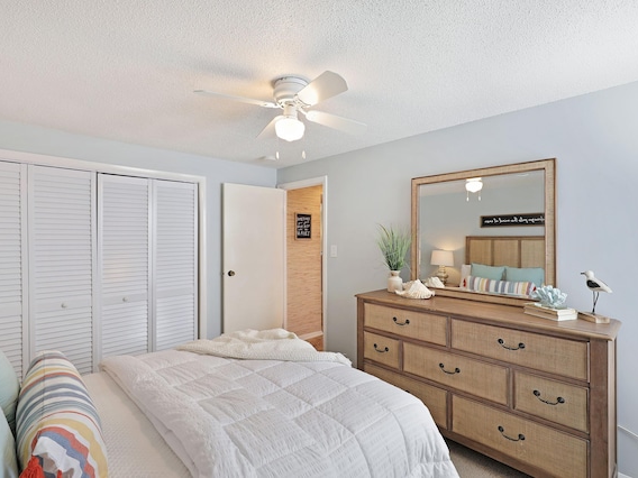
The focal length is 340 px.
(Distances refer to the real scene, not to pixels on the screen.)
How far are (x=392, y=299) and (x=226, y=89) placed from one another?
5.99 ft

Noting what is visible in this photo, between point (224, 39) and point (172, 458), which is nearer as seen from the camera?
point (172, 458)

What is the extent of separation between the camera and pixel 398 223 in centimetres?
310

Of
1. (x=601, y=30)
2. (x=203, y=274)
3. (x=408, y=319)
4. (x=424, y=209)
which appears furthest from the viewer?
(x=203, y=274)

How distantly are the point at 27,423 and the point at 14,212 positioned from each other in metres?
2.28

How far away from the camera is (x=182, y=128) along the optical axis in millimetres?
2764

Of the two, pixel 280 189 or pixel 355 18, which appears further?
pixel 280 189

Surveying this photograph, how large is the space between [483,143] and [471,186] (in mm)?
332

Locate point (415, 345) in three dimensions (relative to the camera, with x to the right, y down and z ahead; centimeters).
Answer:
(68, 75, 239)

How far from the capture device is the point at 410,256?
296cm

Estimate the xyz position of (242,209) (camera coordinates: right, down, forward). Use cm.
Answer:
(-87, -34, 388)

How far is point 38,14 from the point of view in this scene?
1351 mm

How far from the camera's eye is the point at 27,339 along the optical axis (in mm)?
2700

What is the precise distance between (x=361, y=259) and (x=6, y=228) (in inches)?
115

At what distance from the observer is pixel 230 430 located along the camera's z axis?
126 cm

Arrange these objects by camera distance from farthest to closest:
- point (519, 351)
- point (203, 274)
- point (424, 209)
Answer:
point (203, 274) > point (424, 209) > point (519, 351)

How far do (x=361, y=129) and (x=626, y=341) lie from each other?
1.97 meters

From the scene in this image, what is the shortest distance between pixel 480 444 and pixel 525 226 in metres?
1.43

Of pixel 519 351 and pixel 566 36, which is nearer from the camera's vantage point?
pixel 566 36

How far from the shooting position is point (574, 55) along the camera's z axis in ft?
5.44

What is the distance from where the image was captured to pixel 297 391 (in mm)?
1612

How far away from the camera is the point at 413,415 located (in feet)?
4.97

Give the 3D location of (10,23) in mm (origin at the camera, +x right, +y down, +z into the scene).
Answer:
(-1270, -891, 1409)
